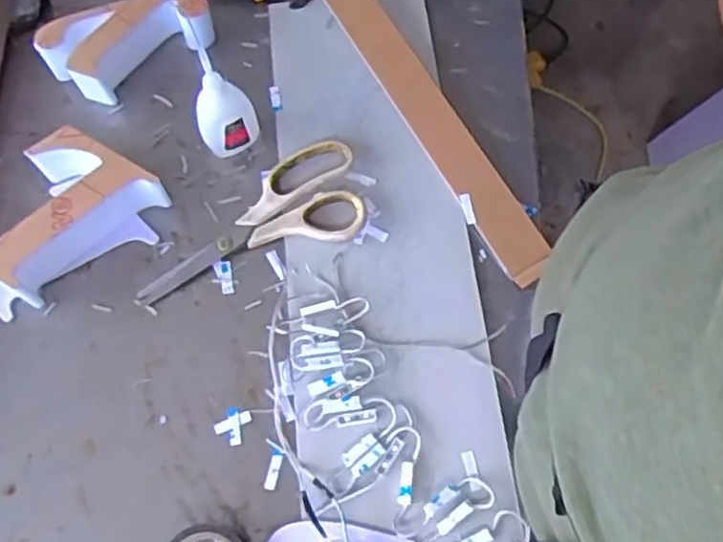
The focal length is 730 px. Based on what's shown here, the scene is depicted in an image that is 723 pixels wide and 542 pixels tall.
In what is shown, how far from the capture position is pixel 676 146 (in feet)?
4.407

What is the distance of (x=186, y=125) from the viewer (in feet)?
1.946

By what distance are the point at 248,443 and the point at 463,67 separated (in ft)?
1.152

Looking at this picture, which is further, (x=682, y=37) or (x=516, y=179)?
(x=682, y=37)

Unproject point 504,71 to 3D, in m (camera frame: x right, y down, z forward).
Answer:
(0.122, -0.170, 0.608)

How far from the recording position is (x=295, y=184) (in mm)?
566

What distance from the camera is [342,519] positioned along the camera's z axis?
0.472 meters

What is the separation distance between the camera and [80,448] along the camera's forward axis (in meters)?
0.500

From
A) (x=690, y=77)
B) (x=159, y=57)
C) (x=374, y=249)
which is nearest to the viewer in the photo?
(x=374, y=249)

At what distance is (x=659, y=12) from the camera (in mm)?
1534

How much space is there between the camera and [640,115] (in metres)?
1.464

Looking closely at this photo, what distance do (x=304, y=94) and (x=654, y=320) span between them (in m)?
0.392

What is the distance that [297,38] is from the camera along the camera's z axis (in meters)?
0.627

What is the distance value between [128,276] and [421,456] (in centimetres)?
25.1

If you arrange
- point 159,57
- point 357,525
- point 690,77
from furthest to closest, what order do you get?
point 690,77, point 159,57, point 357,525

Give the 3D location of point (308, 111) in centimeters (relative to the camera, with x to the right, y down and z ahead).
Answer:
(-4.4, -13.2, 59.6)

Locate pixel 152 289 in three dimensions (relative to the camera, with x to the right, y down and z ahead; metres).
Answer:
(-0.154, 0.013, 0.541)

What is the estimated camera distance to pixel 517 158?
583mm

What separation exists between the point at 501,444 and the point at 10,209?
1.361ft

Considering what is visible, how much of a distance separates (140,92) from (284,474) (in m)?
0.337

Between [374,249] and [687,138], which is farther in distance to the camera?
[687,138]

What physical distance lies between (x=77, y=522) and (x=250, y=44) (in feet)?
1.306
